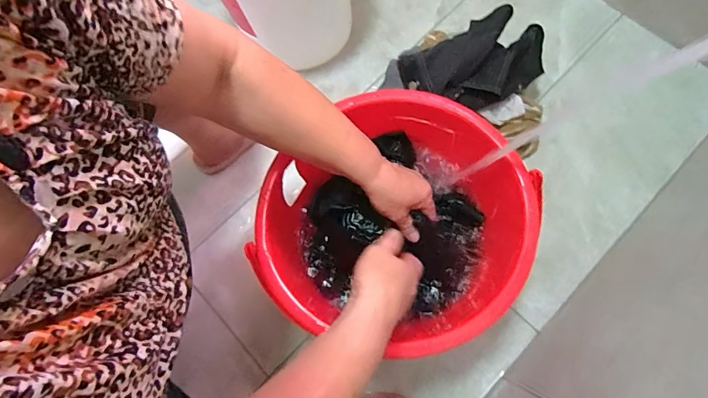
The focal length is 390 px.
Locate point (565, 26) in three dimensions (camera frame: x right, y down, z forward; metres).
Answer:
(0.489, -0.400, 0.906)

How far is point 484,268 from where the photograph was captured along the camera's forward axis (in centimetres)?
58.7

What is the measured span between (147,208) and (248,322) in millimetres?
571

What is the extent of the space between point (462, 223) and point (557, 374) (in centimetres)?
26.9

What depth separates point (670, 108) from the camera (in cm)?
84.1

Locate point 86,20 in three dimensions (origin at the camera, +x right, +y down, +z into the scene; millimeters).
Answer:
(-152, -101, 222)

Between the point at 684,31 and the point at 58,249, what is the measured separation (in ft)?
3.92

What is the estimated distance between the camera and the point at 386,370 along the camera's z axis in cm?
82.2

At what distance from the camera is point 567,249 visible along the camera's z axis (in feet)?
2.64

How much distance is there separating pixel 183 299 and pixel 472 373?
0.60m

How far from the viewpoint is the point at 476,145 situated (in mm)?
555

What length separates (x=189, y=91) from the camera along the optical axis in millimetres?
382

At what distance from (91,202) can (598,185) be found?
0.90 meters

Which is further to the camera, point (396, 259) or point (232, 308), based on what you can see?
point (232, 308)

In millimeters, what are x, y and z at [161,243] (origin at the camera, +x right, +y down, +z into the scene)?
(-171, 40, 348)

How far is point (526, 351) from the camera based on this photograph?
2.415ft

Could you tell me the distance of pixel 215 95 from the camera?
39.1cm

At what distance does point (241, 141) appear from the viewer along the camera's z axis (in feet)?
2.69

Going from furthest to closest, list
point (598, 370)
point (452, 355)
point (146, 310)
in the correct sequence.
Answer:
point (452, 355) > point (598, 370) > point (146, 310)

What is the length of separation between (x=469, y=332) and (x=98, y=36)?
1.445 feet

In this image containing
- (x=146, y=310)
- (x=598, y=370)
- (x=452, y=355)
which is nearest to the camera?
(x=146, y=310)

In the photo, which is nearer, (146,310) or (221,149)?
(146,310)
